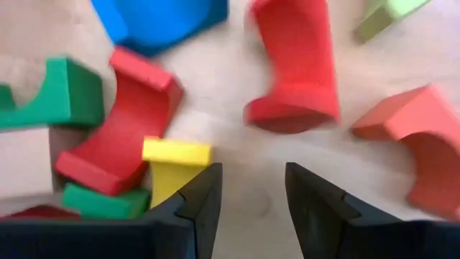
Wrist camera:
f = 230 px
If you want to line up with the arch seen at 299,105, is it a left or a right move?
right
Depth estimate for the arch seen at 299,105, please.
8.8cm
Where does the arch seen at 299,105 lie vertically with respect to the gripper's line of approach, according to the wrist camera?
up: 3.4cm
